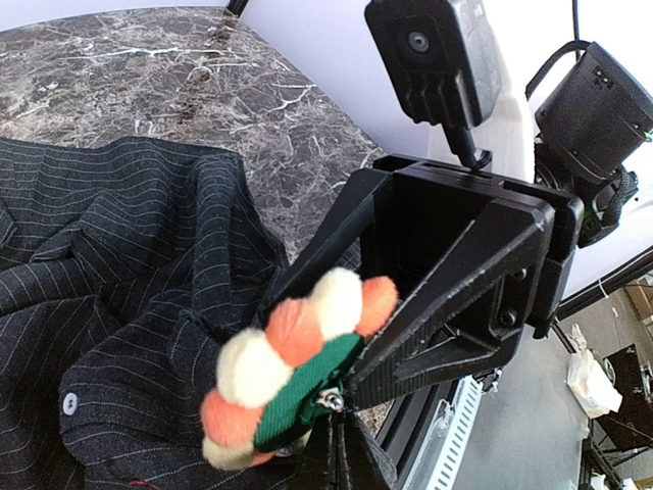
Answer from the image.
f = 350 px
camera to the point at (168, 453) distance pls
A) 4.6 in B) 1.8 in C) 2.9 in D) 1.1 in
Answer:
A)
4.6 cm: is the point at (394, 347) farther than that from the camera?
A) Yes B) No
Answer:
A)
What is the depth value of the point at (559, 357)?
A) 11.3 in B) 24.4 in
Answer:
B)
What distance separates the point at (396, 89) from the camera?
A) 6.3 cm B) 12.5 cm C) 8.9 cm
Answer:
B)
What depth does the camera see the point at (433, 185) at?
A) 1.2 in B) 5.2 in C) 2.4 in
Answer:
B)
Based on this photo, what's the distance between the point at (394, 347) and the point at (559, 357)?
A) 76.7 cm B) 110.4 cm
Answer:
A)
